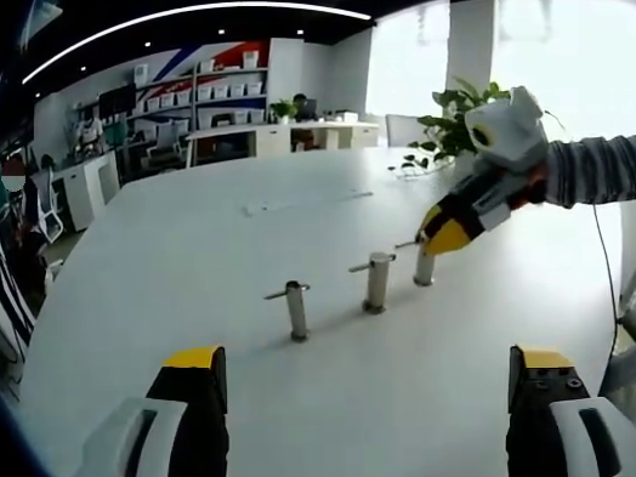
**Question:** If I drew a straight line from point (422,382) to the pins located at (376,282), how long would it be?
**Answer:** 4.2 in.

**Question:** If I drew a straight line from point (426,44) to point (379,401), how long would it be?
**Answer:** 153.0 in.

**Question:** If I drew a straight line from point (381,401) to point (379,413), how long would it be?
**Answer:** 0.5 in.

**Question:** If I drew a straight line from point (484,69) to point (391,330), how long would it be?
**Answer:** 112.0 in.

